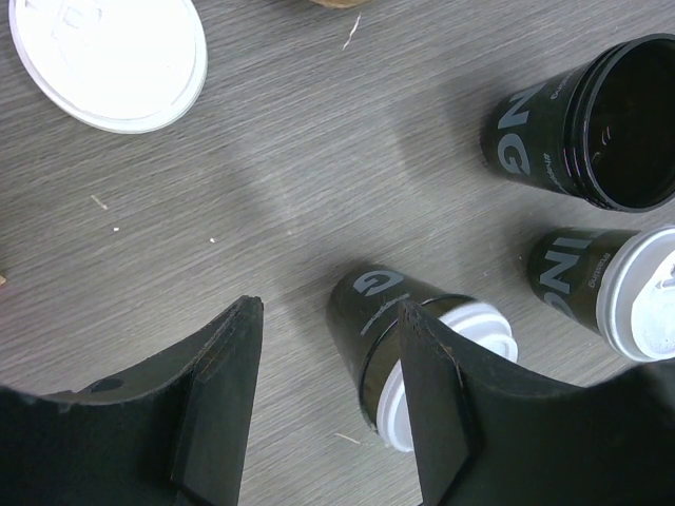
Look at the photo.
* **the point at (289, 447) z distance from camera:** 31.1 cm.
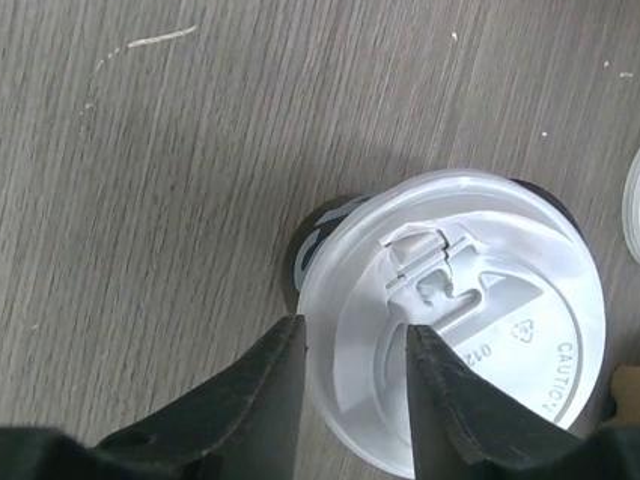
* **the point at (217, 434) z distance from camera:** 7.7 cm.
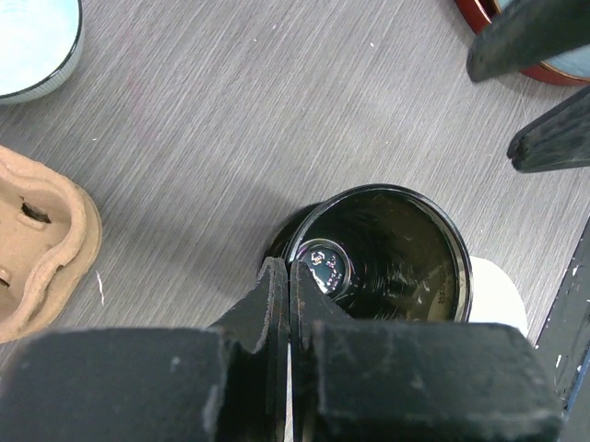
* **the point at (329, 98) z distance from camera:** 31.8 cm.
